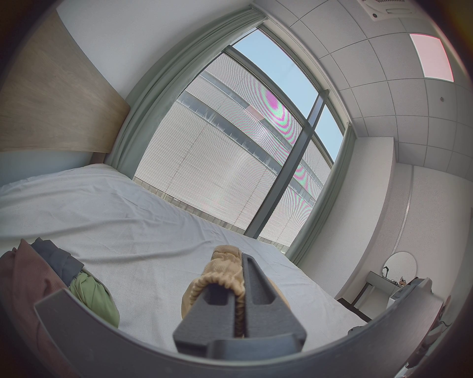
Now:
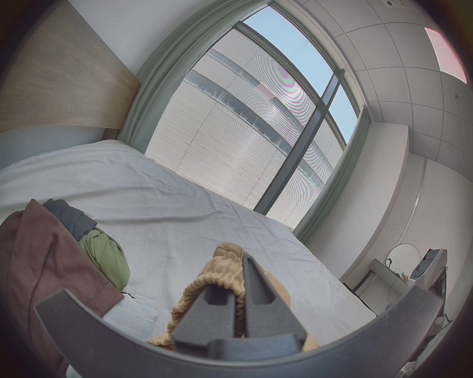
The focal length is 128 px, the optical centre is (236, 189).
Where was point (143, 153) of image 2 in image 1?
[130, 179]
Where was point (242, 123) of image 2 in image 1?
[232, 145]
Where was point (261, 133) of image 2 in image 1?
[251, 152]
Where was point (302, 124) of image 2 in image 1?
[290, 144]
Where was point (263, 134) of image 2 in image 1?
[252, 154]
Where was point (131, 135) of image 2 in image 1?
[119, 159]
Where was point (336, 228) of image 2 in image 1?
[330, 243]
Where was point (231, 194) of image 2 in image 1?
[221, 216]
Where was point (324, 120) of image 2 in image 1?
[311, 141]
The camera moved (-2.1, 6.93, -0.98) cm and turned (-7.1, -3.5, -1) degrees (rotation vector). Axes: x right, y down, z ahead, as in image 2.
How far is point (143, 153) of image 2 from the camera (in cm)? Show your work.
Match in image 1: (130, 179)
Lens distortion: too large to triangulate
Depth by eye ≈ 86.3 cm
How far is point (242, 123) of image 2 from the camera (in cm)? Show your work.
Match in image 1: (232, 145)
Lens distortion: too large to triangulate
Depth by eye ≈ 116.4 cm
